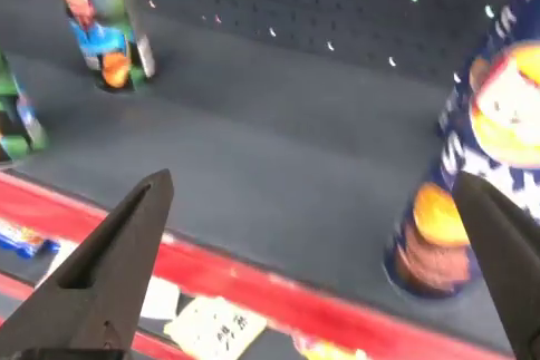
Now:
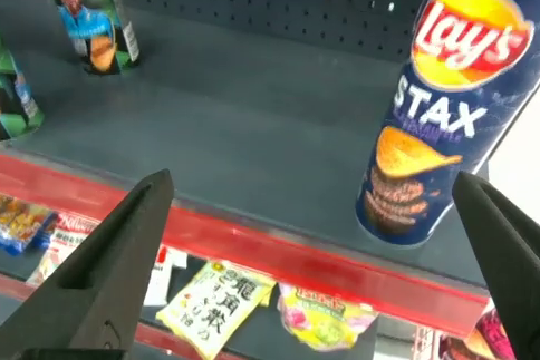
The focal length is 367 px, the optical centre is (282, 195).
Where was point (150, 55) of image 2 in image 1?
[166, 68]
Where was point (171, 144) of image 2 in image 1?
[183, 173]
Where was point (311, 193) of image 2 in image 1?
[334, 238]
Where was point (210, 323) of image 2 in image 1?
[219, 340]
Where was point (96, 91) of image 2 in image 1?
[106, 109]
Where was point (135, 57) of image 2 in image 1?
[151, 74]
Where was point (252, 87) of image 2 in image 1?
[273, 108]
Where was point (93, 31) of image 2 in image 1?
[105, 46]
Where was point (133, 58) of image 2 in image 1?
[148, 75]
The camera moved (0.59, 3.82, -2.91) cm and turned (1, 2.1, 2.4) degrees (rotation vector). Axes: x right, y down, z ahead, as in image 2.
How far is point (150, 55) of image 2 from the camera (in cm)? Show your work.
In image 1: (166, 68)
Lens distortion: small
Without the rotation = (166, 68) rotated by (-1, -2.1, -2.4) degrees = (147, 79)
Shift in y = 79 - 55 = 24 px
Pixels from centre = 79 - 195 = -116 px
Depth = (focal length * move down - pixels from centre * move ahead) / shift = (367 * 3.82 - (-116) * (-2.91)) / 24 = (1401.94 - 337.56) / 24 = 1064.38 / 24 = 44.3 cm
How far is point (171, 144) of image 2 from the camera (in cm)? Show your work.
In image 1: (183, 173)
Lens distortion: small
Without the rotation = (183, 173) rotated by (-1, -2.1, -2.4) degrees = (168, 184)
Shift in y = 184 - 144 = 40 px
Pixels from centre = 184 - 195 = -11 px
Depth = (focal length * move down - pixels from centre * move ahead) / shift = (367 * 3.82 - (-11) * (-2.91)) / 40 = (1401.94 - 32.01) / 40 = 1369.93 / 40 = 34.2 cm
